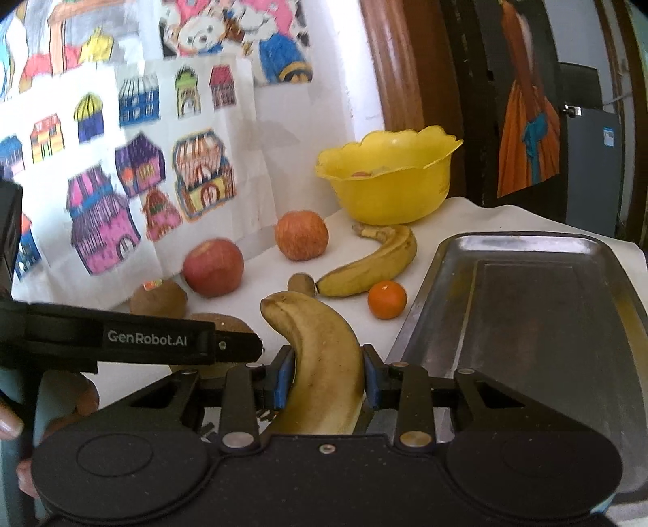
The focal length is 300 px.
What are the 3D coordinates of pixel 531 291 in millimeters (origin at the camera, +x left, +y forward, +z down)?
(-183, 229, 11)

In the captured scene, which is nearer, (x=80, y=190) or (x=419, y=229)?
(x=80, y=190)

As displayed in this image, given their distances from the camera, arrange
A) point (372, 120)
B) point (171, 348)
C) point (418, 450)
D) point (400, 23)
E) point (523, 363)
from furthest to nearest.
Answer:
1. point (372, 120)
2. point (400, 23)
3. point (523, 363)
4. point (171, 348)
5. point (418, 450)

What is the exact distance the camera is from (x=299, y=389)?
111mm

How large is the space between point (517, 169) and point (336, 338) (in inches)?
34.92

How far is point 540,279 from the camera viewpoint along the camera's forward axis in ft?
0.780

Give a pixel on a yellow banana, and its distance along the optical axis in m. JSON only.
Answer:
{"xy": [320, 365], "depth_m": 0.120}

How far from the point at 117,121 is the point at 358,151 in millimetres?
380

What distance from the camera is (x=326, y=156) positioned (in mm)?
464

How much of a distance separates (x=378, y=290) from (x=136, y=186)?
0.274 m

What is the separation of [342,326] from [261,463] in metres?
0.097

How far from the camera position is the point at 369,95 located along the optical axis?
1.546 feet

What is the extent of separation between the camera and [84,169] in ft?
0.733

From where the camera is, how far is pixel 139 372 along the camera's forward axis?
0.766ft

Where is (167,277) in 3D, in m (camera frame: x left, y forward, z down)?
(0.186, 0.320, -0.003)

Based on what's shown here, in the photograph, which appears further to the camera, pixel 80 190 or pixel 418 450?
pixel 80 190

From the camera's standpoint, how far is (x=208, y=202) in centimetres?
34.8

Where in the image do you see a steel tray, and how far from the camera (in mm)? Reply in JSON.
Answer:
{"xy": [527, 315], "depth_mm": 206}

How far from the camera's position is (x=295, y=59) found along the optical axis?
390mm

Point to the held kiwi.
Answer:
[226,322]
